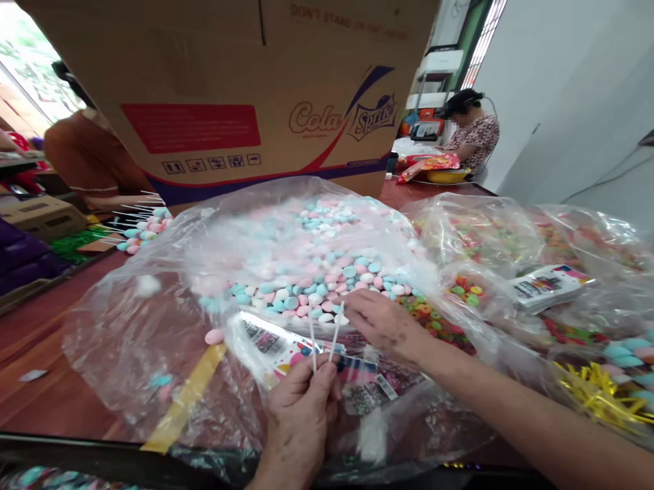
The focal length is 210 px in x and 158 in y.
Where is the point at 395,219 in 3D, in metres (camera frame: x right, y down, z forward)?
(0.177, -0.085, 0.540)

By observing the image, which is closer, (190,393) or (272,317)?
(190,393)

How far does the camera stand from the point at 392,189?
3.302ft

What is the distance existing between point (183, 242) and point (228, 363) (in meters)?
0.237

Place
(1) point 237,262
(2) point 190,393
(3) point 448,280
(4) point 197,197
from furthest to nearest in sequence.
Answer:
1. (4) point 197,197
2. (1) point 237,262
3. (3) point 448,280
4. (2) point 190,393

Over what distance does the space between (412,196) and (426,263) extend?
639 mm

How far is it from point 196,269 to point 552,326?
565 millimetres

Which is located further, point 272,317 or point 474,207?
point 474,207

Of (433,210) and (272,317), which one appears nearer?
(272,317)

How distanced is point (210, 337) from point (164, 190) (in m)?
0.402

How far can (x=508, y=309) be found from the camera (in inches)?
11.91

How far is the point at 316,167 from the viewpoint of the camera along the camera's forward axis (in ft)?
1.997

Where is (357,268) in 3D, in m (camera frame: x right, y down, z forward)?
(0.058, 0.057, 0.394)

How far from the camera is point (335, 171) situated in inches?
25.99

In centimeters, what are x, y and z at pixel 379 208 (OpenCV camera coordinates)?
(14.1, -13.1, 57.2)

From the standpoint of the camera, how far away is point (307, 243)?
448 millimetres

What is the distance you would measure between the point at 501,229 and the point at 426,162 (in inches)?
30.43

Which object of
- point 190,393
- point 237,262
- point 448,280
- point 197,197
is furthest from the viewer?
point 197,197

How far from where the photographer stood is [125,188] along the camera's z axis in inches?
32.29

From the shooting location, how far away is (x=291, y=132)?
0.499m

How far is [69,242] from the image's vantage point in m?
1.459

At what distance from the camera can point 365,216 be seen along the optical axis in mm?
536

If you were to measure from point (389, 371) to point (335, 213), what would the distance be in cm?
42.8
